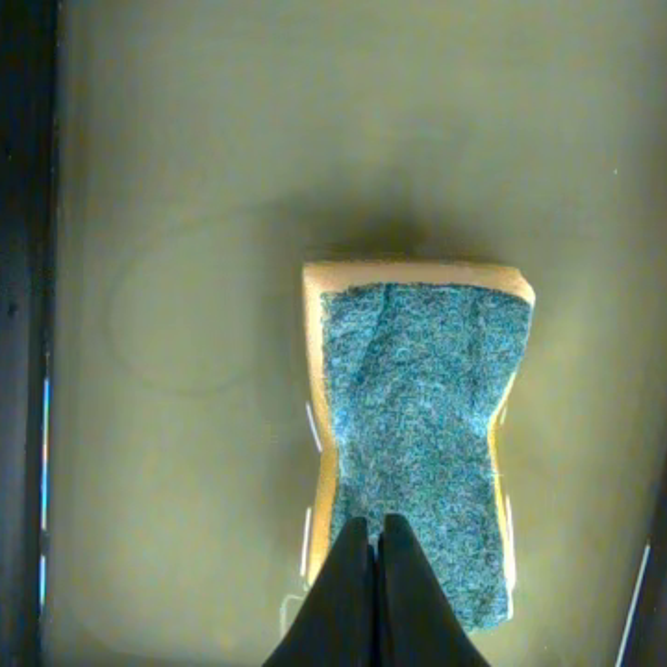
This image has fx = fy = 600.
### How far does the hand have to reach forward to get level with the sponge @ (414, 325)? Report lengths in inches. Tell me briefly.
2.2 inches ahead.

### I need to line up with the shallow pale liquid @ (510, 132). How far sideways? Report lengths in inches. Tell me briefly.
From here, 1.3 inches to the right.

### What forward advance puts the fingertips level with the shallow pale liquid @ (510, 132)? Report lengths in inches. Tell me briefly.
3.7 inches forward.

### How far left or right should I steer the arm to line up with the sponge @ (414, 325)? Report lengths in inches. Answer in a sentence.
It's 0.3 inches to the right.

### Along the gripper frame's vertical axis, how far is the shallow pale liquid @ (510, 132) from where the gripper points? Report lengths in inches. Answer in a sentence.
Moving 2.0 inches up aligns it.

